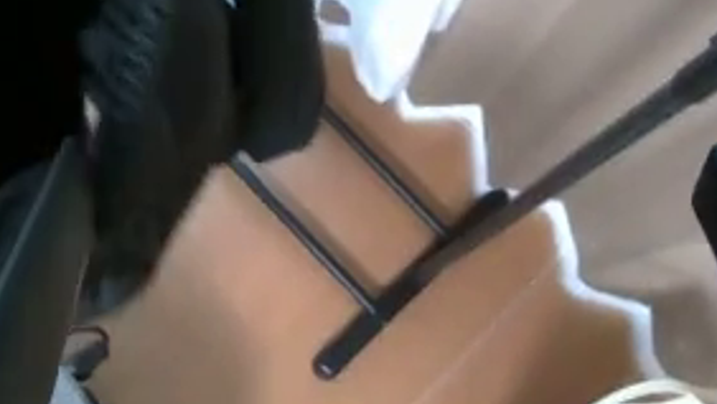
[request] Which is nearer in depth, pixel (410,341) or pixel (593,80)? Reply in plain English.
[reply] For pixel (410,341) versus pixel (593,80), closer to the camera is pixel (593,80).
[request] How far is pixel (357,318) from where the picture was taken? Reply in plain English.
[reply] Seen from the camera, pixel (357,318) lies at a depth of 1197 mm.
[request] distance from camera to pixel (601,308)? Reply in plain English.
[reply] In this image, the depth of pixel (601,308) is roughly 1310 mm.
